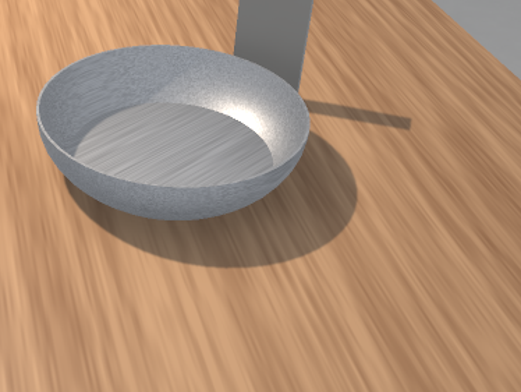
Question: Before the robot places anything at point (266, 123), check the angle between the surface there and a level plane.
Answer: 51 deg

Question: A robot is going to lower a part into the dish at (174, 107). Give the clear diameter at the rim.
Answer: 5.3 in

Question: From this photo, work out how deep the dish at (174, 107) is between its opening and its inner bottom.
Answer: 1.1 in

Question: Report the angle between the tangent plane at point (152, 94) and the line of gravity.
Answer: 42 deg

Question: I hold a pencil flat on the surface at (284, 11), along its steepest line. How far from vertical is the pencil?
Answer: 0 deg

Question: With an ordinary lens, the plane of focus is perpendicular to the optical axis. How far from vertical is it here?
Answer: 36 deg

